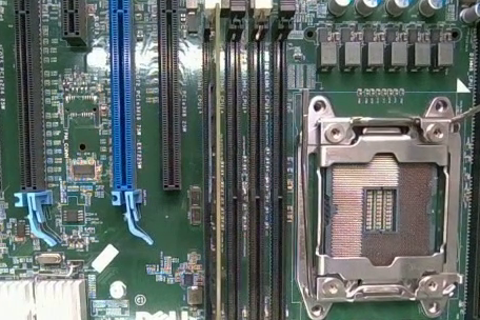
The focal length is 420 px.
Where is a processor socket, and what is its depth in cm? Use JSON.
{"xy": [379, 179], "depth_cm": 18.9}
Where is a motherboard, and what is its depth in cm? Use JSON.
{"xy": [220, 140], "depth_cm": 18.7}
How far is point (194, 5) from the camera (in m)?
0.183
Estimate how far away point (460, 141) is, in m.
0.191
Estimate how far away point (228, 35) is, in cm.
17.8
